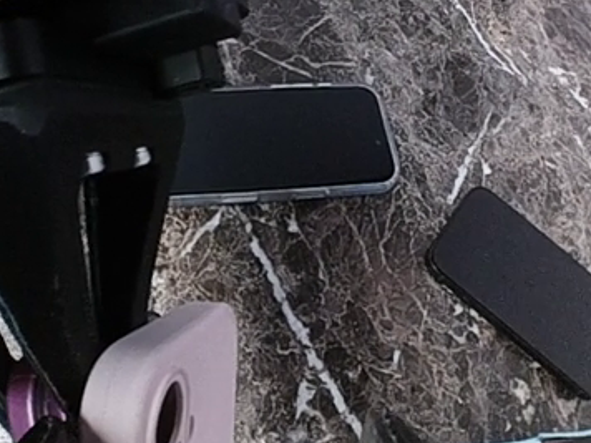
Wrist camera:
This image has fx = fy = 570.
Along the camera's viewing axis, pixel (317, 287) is 31.2 centimeters out.
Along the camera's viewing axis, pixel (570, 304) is 32.7 centimeters out.
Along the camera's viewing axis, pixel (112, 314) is 11.6 centimeters out.
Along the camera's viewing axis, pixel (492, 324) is 32.3 centimeters out.
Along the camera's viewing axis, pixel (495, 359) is 31.6 centimeters out.
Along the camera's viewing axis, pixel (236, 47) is 36.5 centimeters out.
